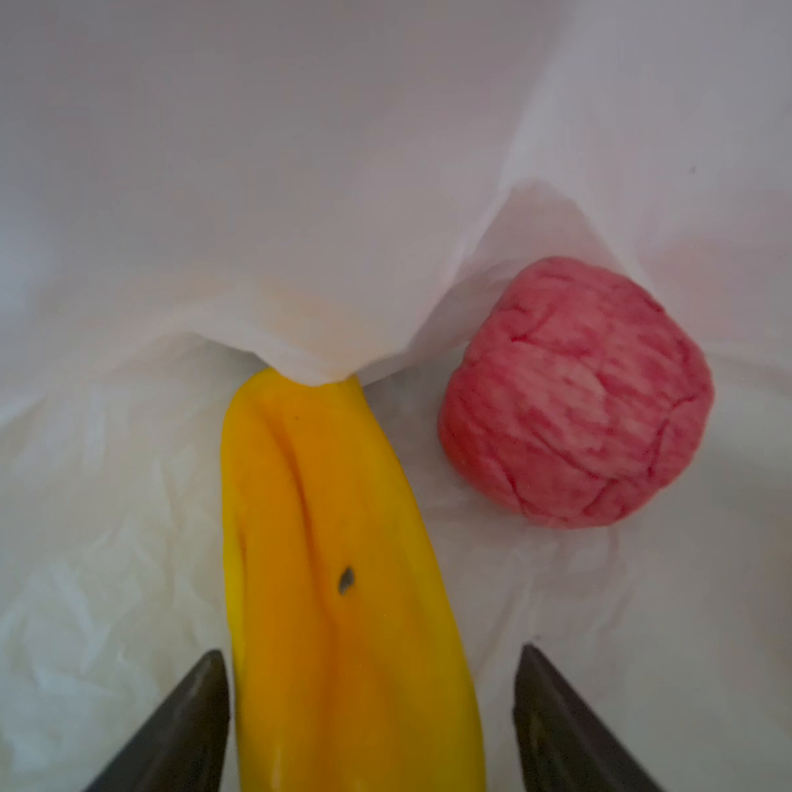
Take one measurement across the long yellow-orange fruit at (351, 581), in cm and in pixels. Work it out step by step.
Physical size ~ 4.7 cm
Edges: (225, 592), (440, 575)
Size in pixels = sqrt((440 - 225)**2 + (592 - 575)**2) = 216 px
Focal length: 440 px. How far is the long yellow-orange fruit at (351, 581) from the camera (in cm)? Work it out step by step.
Depth = focal length * physical size / size in pixels = 440 * 4.7 / 216 = 9.6 cm
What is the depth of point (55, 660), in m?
0.116
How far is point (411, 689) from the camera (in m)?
0.084
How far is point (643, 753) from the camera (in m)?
0.112
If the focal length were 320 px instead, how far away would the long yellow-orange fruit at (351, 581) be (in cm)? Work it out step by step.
Depth = focal length * physical size / size in pixels = 320 * 4.7 / 216 = 7.0 cm
